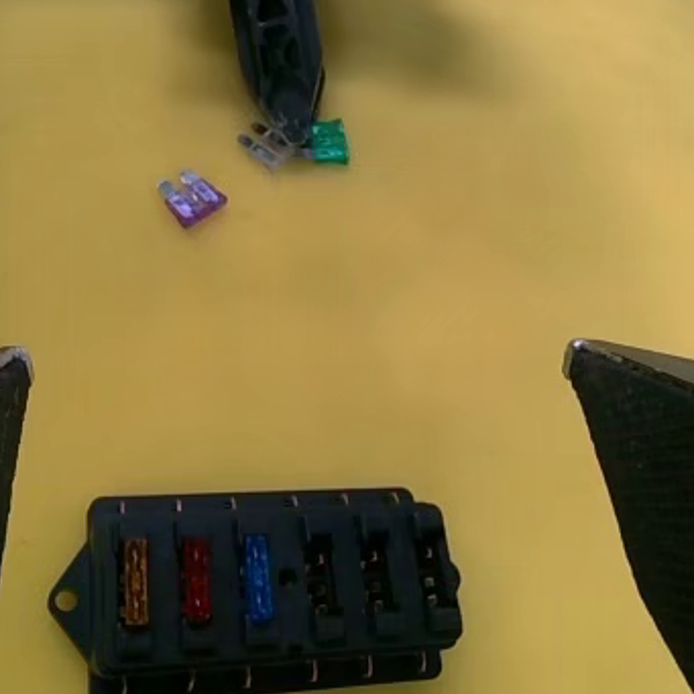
At what distance from the camera does the black fuse box appear?
[A] 32.0 cm
[B] 19.3 cm
[B] 19.3 cm

Do you know how wide the black fuse box is?
[A] 4.9 cm
[B] 2.8 cm
[C] 1.6 cm
[A] 4.9 cm

Distance from the purple fuse to the black fuse box?
[A] 13.7 cm
[B] 6.3 cm
[A] 13.7 cm

The purple fuse — depth?
[A] 44.4 cm
[B] 17.0 cm
[C] 10.5 cm
[D] 27.5 cm
[D] 27.5 cm

